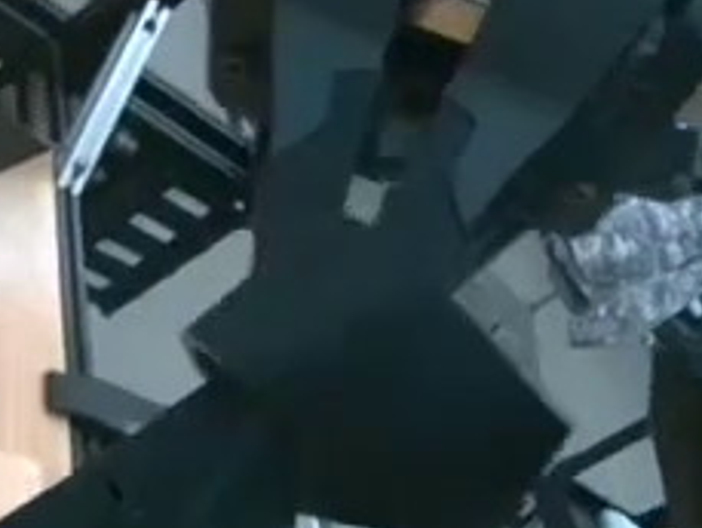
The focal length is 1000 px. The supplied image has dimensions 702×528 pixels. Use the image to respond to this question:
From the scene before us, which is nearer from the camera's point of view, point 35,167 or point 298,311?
point 298,311

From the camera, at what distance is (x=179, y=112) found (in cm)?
85.7

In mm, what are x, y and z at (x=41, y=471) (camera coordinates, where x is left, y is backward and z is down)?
(163, -540, 109)

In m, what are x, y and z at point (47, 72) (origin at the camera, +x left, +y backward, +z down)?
(0.207, -0.684, -0.132)

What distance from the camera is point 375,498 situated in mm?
105

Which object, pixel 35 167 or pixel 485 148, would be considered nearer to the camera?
pixel 485 148

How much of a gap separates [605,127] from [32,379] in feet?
1.569

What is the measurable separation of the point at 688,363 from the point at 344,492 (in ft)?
0.123

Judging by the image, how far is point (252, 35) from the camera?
16.1 cm

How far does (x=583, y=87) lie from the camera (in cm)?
13.8

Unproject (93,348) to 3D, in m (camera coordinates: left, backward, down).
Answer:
(0.160, -0.632, 0.052)

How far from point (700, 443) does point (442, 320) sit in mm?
28

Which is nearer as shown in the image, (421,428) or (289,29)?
(421,428)

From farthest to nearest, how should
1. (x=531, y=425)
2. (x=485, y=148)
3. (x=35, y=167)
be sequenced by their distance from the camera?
(x=35, y=167), (x=485, y=148), (x=531, y=425)

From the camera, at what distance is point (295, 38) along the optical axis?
14.0 centimetres

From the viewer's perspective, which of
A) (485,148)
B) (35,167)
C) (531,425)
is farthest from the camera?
(35,167)

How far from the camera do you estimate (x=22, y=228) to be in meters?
0.638

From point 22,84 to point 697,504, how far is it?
0.658 metres

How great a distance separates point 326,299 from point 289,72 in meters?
0.043

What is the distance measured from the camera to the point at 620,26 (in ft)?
0.447

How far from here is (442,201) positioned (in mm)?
129

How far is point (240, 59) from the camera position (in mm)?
167
